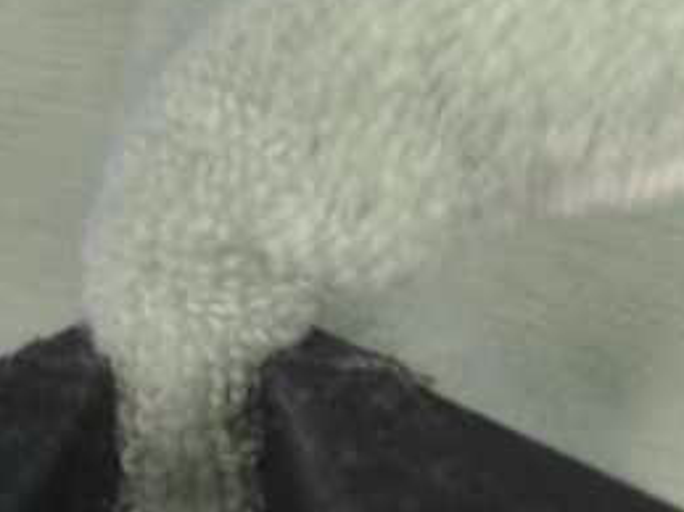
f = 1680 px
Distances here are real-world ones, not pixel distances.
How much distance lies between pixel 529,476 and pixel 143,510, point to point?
They're about 1.6 in apart.

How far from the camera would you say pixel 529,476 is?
About 4.3 in.

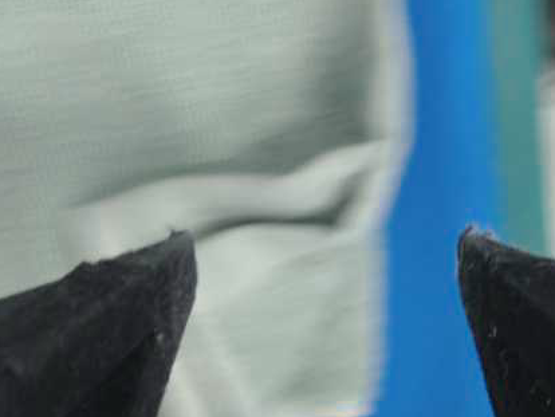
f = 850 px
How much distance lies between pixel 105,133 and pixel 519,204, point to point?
They're about 5.0 in apart.

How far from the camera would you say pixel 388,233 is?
About 10.0 in.

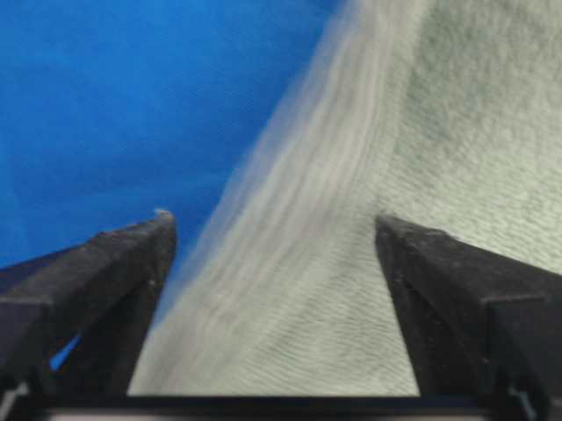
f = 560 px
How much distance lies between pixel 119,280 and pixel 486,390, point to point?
They're about 3.0 in apart.

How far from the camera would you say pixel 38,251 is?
About 7.9 in.

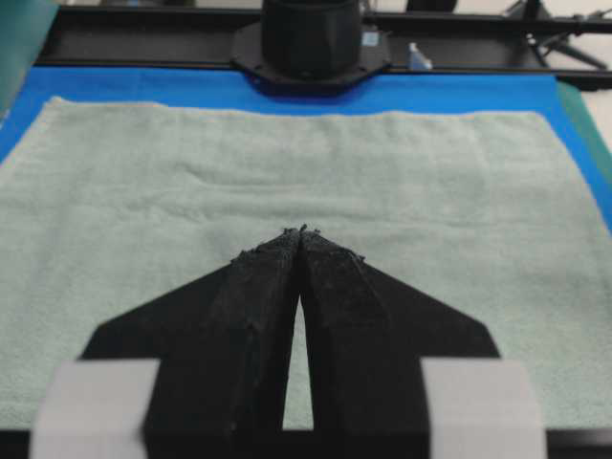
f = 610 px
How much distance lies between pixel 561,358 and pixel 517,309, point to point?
They're about 0.6 in apart.

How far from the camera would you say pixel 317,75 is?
About 27.6 in.

